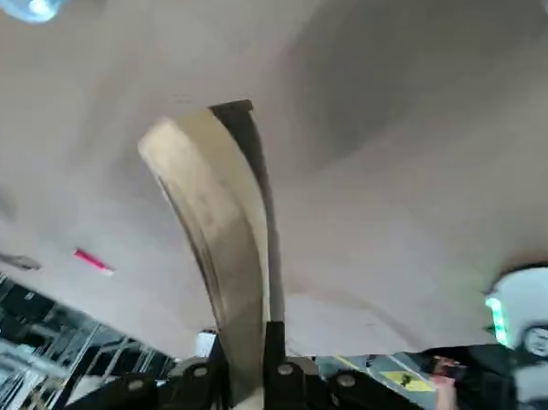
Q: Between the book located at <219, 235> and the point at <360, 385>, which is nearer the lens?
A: the point at <360, 385>
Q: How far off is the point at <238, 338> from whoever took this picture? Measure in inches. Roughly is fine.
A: about 5 in
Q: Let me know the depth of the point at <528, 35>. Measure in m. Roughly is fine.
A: about 0.32 m
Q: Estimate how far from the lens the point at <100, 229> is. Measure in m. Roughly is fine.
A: about 0.91 m
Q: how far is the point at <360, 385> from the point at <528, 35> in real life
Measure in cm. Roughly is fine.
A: about 36 cm
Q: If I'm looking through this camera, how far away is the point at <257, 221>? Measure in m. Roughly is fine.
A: about 0.13 m
